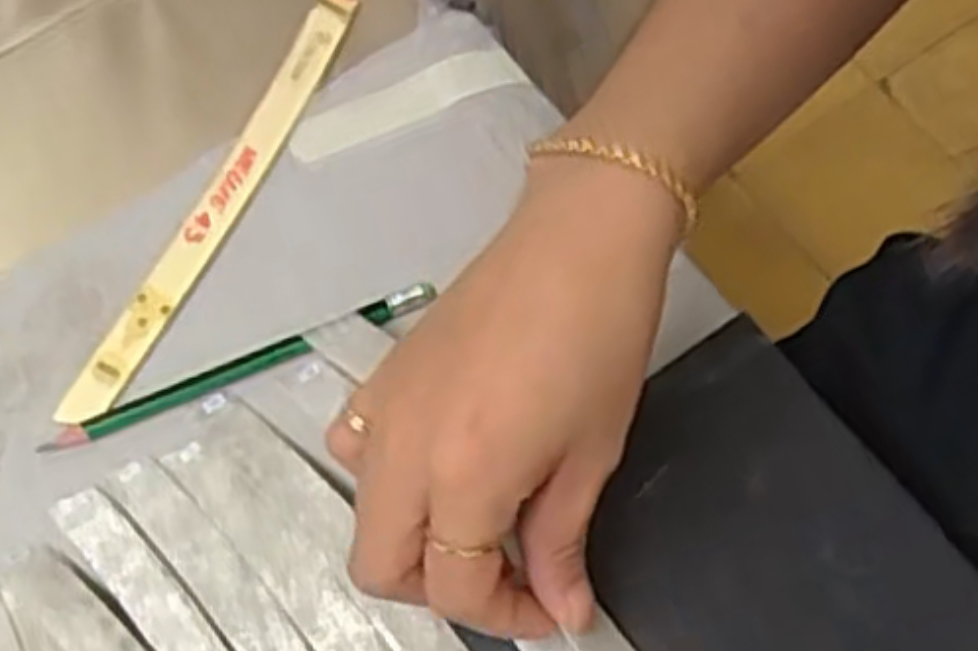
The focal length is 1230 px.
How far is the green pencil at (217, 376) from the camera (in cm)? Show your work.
Edges: (48, 446), (437, 294)
Real span across the view ~ 15.0 cm
Span in pixels = sqrt((437 - 48)**2 + (446 - 294)**2) = 418 px
Distance = focal length * real span / span in pixels = 1230 * 15.0 / 418 = 44.1 cm
